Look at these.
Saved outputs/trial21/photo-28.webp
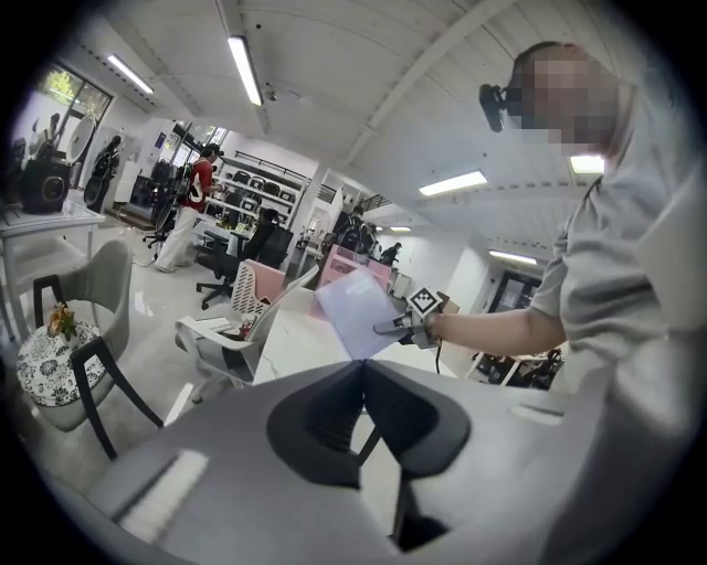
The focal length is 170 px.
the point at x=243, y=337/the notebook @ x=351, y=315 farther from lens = The point at x=243, y=337
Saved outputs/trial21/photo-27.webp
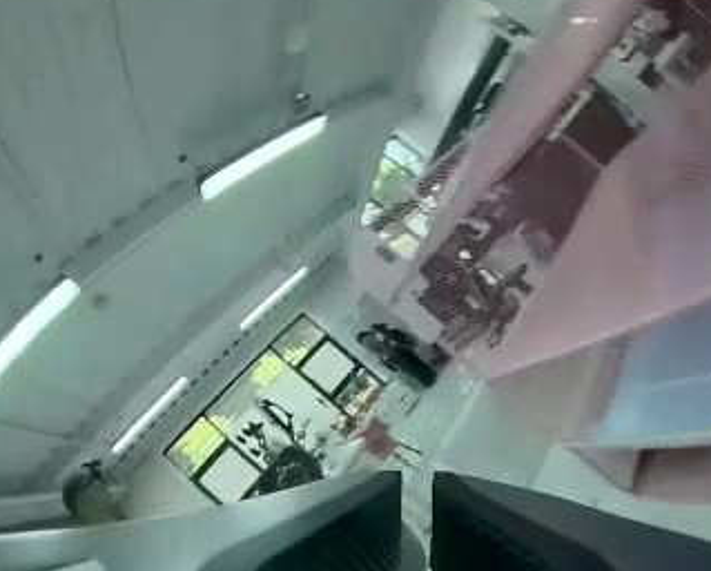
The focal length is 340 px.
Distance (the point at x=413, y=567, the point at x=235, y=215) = 3.33 m
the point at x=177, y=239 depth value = 2.92 m
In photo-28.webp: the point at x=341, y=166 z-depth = 3.26 m
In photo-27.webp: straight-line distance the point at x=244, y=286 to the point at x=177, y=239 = 1.45 m
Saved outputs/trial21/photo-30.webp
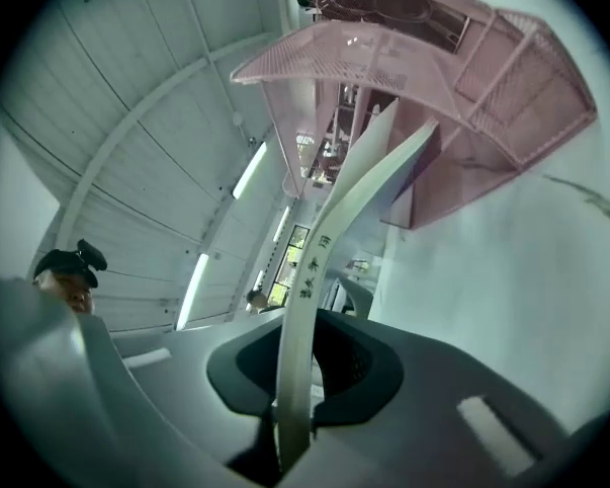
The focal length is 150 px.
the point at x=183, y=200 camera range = 1.77 m
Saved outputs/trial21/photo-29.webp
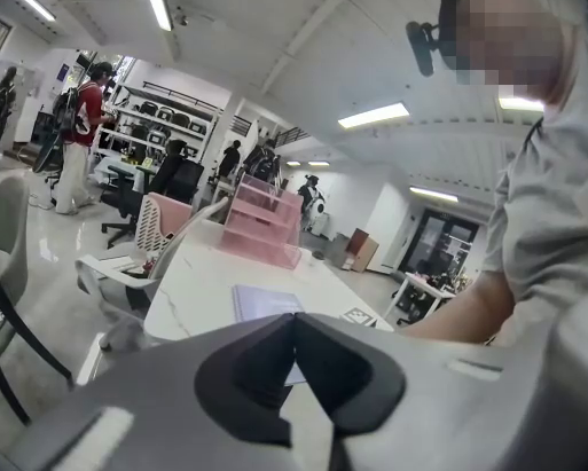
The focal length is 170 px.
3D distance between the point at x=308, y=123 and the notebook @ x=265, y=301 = 4.16 m
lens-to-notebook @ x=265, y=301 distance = 0.42 m
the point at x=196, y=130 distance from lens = 2.47 m
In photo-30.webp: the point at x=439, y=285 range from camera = 0.17 m
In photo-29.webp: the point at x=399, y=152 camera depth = 3.17 m
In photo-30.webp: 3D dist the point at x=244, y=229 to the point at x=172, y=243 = 1.84 m
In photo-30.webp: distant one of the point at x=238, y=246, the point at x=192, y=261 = The point at x=238, y=246
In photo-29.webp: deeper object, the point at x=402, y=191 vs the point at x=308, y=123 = The point at x=402, y=191
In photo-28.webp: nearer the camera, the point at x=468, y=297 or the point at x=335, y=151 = The point at x=335, y=151
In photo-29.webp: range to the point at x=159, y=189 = 1.37 m
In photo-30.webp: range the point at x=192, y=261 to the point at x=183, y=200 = 1.04 m
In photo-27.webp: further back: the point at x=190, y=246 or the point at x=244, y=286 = The point at x=244, y=286
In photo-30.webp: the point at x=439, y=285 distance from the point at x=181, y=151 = 2.46 m
